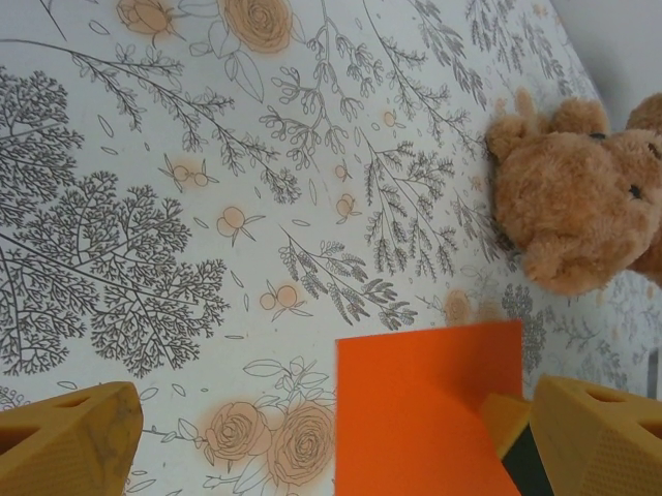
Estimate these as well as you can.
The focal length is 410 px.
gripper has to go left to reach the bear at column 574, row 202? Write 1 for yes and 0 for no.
0
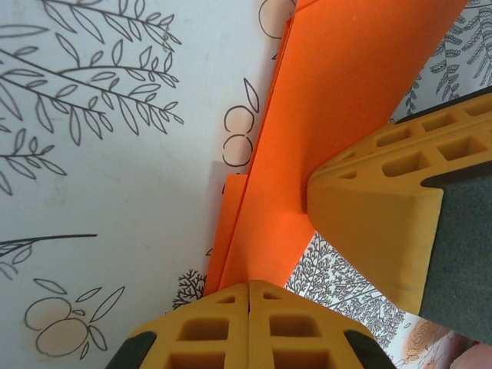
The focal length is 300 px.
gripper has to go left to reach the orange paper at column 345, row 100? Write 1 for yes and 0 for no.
0
